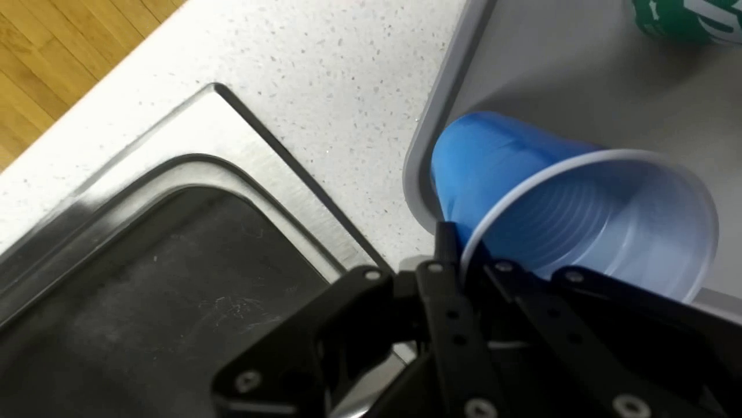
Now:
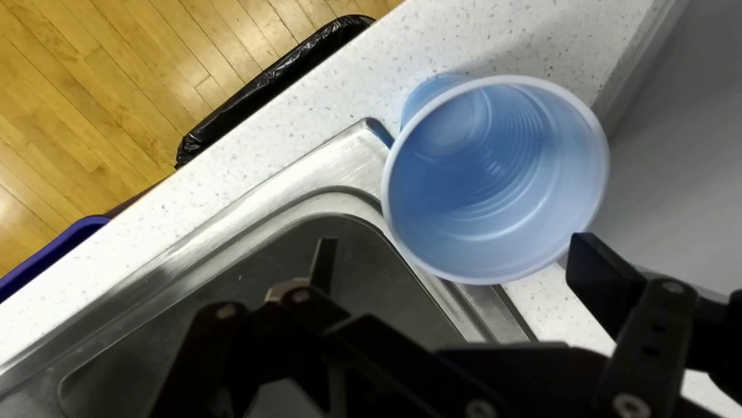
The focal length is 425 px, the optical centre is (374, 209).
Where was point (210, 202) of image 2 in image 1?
[72, 175]
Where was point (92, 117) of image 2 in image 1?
[52, 110]
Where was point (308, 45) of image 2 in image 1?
hidden
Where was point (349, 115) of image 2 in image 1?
[195, 81]
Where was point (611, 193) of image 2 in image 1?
hidden
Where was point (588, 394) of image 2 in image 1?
on the gripper
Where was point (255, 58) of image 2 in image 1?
hidden
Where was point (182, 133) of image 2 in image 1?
hidden
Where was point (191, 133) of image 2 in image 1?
hidden
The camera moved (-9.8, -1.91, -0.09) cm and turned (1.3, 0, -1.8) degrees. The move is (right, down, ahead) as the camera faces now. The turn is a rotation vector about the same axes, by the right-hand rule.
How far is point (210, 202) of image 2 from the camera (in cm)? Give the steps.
Same point in image 1: (72, 175)
Lens distortion: small
Without the rotation = (72, 175) rotated by (-1.3, 0, 1.8) degrees = (74, 175)
Parallax in x = 74 − 210 = -136 px
Pixels from centre = 74 − 374 = -300 px
Depth = (focal length × move right − pixels from centre × move ahead) ÷ parallax = (425 × (-9.8) − (-300) × (-0.09)) ÷ (-136) = (-4165 − 27) ÷ (-136) = -4192 ÷ (-136) = 30.8 cm
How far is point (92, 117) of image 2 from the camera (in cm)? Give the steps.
Same point in image 1: (52, 110)
Lens distortion: small
Without the rotation = (52, 110) rotated by (-1.3, 0, 1.8) degrees = (57, 110)
Parallax in x = 57 − 92 = -35 px
Pixels from centre = 57 − 374 = -317 px
Depth = (focal length × move right − pixels from centre × move ahead) ÷ parallax = (425 × (-9.8) − (-317) × (-0.09)) ÷ (-35) = (-4165 − 28.53) ÷ (-35) = -4193.53 ÷ (-35) = 119.8 cm
